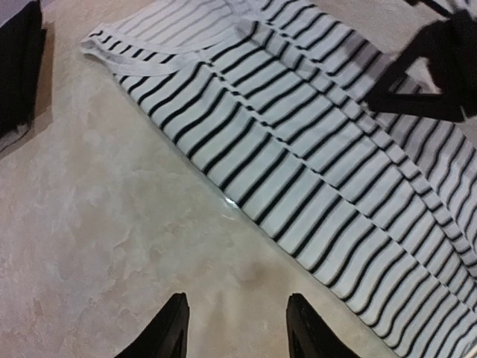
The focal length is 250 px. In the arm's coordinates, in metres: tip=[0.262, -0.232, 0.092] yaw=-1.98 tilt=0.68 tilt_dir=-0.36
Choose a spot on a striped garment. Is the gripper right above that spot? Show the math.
Striped garment: at (256, 87)
Spot straight below the gripper: (242, 274)
Offset right in the image ~ 0.013 m
Offset up in the image ~ 0.158 m
Image right, in the arm's axes = (cos(yaw), sin(yaw)) = (cos(-1.98), sin(-1.98)) = (-0.398, -0.917)
Image up, in the arm's axes = (-sin(yaw), cos(yaw)) = (0.917, -0.398)
Move = offset right * image right + offset up * image up = 0.013 * (-0.398, -0.917) + 0.158 * (0.917, -0.398) = (0.140, -0.075) m
New position = tip + move = (0.262, -0.232) + (0.140, -0.075) = (0.402, -0.307) m
Distance to move = sqrt(0.140**2 + (-0.075)**2) = 0.159 m
Lined up (within 0.02 m)? 0.159 >= 0.02, so no
